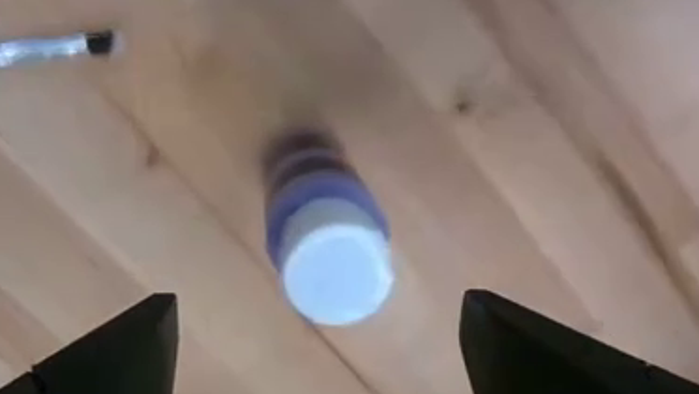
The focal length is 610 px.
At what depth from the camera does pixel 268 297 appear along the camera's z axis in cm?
25.2

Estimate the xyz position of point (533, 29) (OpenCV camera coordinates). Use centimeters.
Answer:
(6.6, -6.1, 23.5)

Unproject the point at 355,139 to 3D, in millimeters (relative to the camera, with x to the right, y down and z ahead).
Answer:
(1, -22, 237)

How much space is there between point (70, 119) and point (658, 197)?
236 millimetres

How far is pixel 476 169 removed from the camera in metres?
0.248

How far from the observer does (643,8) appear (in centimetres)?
23.8

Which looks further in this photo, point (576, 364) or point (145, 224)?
point (145, 224)

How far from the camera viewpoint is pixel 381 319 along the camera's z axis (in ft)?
0.862

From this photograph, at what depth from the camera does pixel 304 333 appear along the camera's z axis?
260 mm

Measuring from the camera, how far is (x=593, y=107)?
0.811ft

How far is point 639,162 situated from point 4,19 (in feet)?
0.813

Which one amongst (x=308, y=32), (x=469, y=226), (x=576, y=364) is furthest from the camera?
(x=469, y=226)

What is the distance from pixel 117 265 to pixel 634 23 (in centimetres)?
21.9

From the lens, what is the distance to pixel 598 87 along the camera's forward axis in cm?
24.5

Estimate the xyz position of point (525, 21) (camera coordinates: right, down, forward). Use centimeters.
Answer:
(6.3, -6.4, 23.3)

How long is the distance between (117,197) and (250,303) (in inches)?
2.74

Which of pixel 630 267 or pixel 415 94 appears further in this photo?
pixel 630 267

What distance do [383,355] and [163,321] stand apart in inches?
7.47

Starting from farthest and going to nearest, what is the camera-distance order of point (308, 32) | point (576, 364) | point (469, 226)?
point (469, 226) > point (308, 32) > point (576, 364)

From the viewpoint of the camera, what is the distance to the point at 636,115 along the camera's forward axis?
9.87 inches

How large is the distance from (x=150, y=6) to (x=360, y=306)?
0.443ft

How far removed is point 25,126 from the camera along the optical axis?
21.6 centimetres

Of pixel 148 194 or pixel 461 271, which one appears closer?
pixel 148 194
